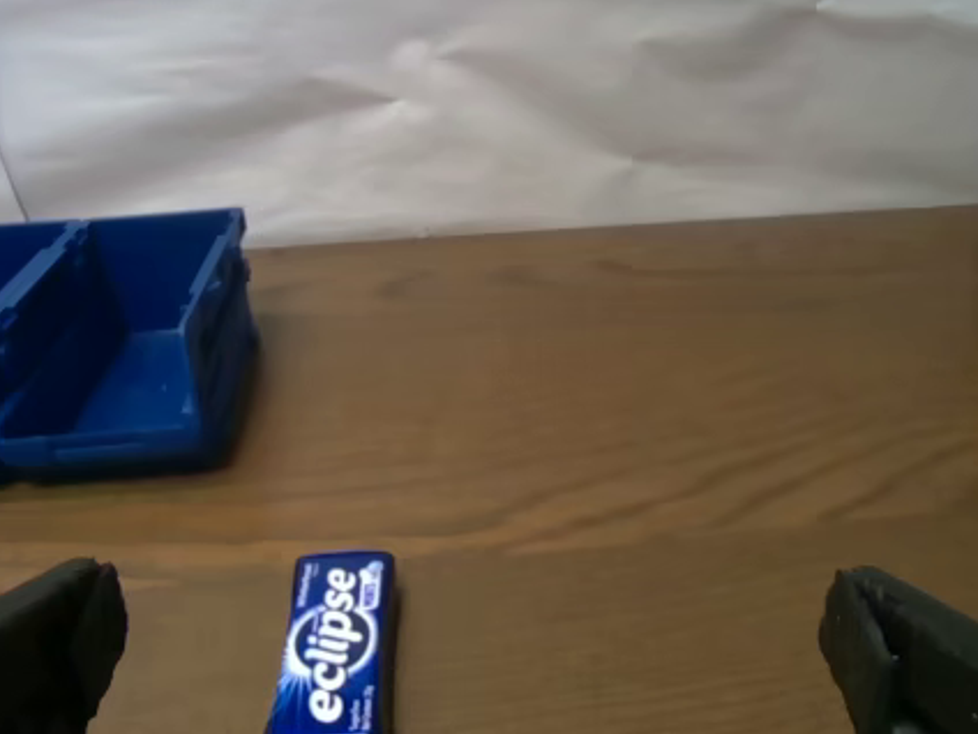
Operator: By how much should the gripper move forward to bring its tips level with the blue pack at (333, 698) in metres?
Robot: 0.087
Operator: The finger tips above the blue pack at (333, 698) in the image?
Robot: yes
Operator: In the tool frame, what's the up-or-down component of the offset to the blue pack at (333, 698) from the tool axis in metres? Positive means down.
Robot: 0.148
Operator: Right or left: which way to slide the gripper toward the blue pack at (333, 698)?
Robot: left
